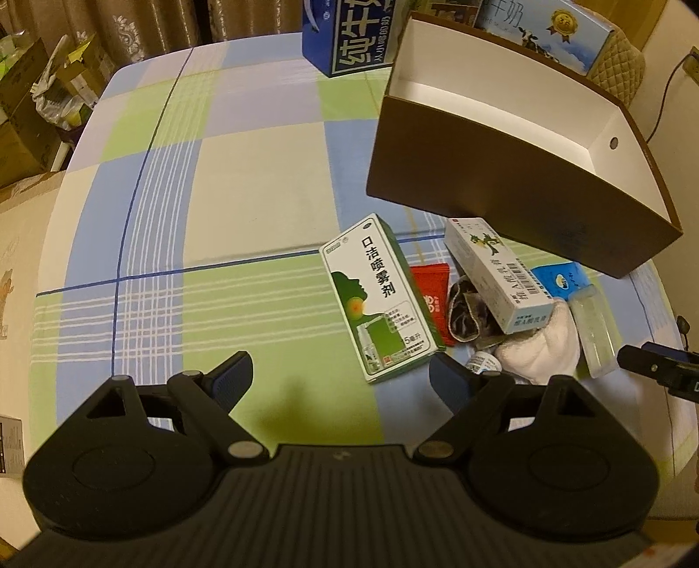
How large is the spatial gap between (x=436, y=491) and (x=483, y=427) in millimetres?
27

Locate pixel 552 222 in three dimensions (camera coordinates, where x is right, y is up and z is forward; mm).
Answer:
(203, 53, 263)

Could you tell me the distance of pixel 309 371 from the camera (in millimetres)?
242

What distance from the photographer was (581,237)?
0.867 ft

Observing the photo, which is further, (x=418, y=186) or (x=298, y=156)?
(x=298, y=156)

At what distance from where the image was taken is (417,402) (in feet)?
0.770

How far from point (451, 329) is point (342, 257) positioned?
0.335ft

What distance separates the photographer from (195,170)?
31.6 centimetres

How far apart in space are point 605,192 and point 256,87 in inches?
17.00

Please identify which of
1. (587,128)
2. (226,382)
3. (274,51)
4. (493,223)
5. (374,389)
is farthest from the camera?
(274,51)

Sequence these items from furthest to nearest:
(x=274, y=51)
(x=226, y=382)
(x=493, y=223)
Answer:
(x=274, y=51)
(x=493, y=223)
(x=226, y=382)

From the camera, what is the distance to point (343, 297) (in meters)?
0.242

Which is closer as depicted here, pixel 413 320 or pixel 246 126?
pixel 413 320

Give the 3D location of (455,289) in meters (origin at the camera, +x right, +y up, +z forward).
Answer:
(0.092, -0.009, 0.254)

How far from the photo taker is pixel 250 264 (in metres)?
0.276

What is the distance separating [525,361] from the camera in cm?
21.1

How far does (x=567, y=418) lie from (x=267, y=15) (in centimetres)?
157.2

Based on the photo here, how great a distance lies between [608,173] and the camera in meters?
0.341

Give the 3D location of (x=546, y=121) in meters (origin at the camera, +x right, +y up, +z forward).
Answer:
(0.315, 0.240, 0.386)

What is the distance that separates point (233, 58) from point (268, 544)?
22.52 inches

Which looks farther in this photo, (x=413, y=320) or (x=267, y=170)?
(x=267, y=170)

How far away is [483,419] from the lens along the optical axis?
0.071 meters

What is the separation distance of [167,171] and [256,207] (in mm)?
124
